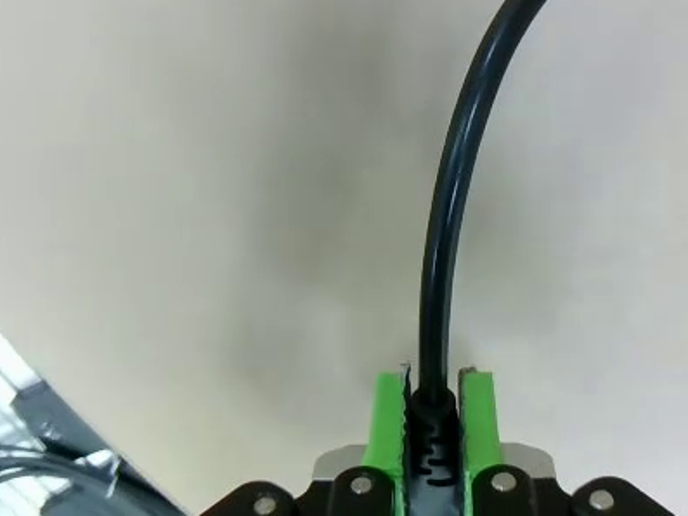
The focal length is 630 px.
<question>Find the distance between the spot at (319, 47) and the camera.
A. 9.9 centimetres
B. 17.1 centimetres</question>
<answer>B.</answer>
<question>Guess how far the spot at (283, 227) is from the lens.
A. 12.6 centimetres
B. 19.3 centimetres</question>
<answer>B.</answer>
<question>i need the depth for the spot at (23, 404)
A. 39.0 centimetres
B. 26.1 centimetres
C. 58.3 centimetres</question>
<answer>A.</answer>
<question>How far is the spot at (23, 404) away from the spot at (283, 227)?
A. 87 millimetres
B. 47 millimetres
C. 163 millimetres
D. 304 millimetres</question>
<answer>D.</answer>
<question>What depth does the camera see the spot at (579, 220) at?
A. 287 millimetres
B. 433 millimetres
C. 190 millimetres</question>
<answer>C.</answer>
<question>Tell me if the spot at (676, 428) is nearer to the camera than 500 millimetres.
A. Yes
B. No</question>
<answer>A.</answer>
